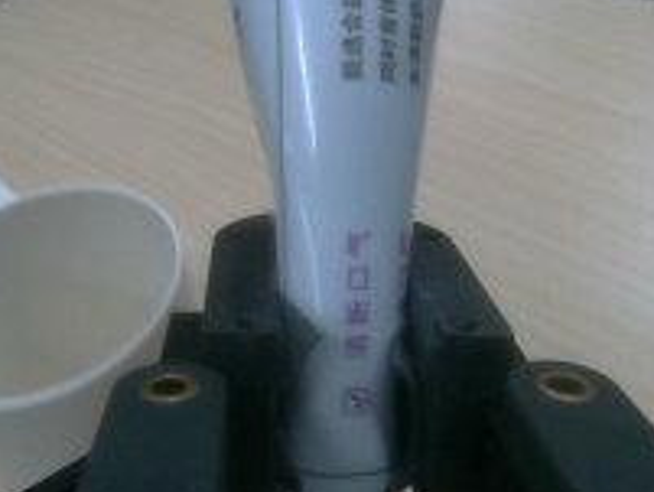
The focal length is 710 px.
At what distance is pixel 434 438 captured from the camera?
80mm

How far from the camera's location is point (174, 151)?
378mm

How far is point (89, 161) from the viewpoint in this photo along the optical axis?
37.9cm

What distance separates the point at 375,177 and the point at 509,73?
33.9cm

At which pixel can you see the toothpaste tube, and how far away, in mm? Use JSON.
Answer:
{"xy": [336, 128], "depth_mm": 83}

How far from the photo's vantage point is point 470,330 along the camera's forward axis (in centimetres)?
7.7

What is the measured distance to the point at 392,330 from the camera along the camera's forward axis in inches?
3.45

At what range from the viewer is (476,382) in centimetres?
7.7

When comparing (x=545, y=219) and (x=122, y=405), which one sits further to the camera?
(x=545, y=219)

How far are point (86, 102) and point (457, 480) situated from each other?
0.397 metres

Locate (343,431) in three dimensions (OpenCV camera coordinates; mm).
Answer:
(2, 22, 86)

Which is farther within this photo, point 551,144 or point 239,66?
point 239,66

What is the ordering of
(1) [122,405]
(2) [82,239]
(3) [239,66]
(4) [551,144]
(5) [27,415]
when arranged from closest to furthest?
(1) [122,405], (5) [27,415], (2) [82,239], (4) [551,144], (3) [239,66]

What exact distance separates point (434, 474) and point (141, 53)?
430 mm

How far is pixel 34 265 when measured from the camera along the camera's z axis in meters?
0.212

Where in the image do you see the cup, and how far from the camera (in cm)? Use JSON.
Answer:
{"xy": [43, 324], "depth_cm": 22.2}

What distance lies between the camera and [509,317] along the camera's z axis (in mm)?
279

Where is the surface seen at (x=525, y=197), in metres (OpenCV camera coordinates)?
(0.088, -0.022, 0.326)

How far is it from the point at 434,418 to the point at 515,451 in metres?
0.011
